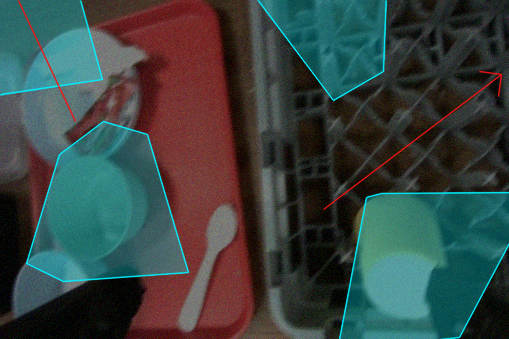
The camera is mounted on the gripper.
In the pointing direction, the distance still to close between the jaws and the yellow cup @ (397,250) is 3.9 inches.
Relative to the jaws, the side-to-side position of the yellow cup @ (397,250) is 3.2 inches right.
